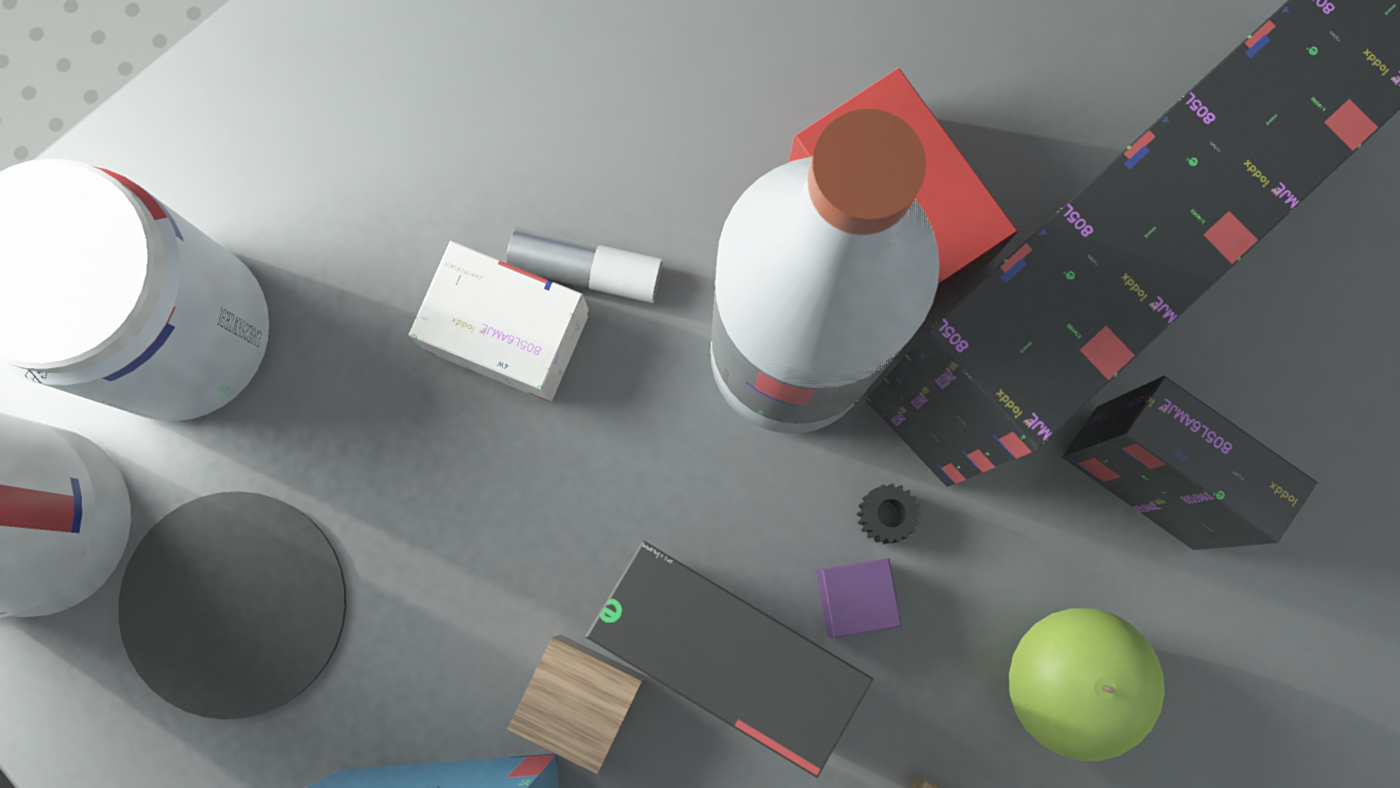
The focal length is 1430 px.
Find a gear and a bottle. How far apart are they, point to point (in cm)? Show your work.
Gear: at (902, 506), depth ~ 64.7 cm
Bottle: at (823, 275), depth ~ 43.8 cm
Gap across the image ~ 10.2 cm
Depth gap = 64.7 - 43.8 = 20.9 cm
Distance = sqrt(gap across the image**2 + depth gap**2) = sqrt(10.2**2 + 20.9**2) = 23.3 cm
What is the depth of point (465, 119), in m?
0.689
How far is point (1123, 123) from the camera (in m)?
0.690
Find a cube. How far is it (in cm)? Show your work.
Pixel: (576, 702)
Edge pixels: (531, 680), (620, 724)
Apparent size = sqrt((620 - 531)**2 + (724 - 680)**2) = 99 px
True size ~ 4.2 cm
Depth = focal length * true size / apparent size = 1430 * 4.2 / 99 = 60.7 cm
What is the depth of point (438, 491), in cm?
66.4
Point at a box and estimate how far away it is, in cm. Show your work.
Pixel: (500, 321)
Edge pixels: (428, 291), (572, 351)
Apparent size = sqrt((572 - 428)**2 + (351 - 291)**2) = 156 px
True size ~ 6.9 cm
Depth = focal length * true size / apparent size = 1430 * 6.9 / 156 = 63.2 cm
